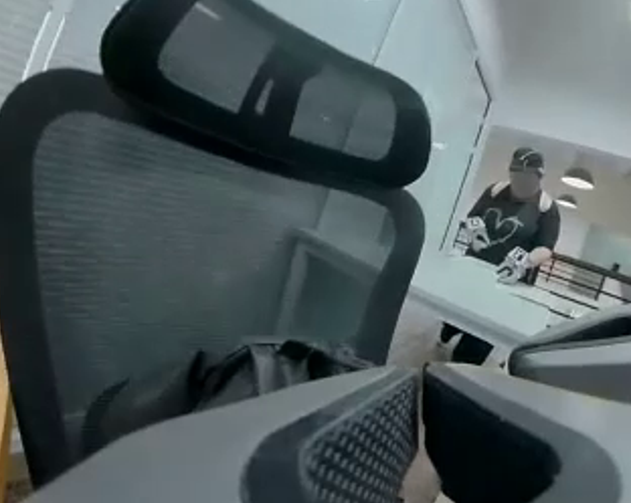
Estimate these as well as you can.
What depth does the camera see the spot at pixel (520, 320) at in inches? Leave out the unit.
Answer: 29.9
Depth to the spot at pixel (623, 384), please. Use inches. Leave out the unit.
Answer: 3.2
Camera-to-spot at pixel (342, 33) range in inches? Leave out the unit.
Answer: 39.5
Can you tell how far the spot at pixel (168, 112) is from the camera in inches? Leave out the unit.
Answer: 10.6
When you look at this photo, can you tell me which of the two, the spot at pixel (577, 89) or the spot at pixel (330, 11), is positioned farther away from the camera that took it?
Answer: spot at pixel (577, 89)
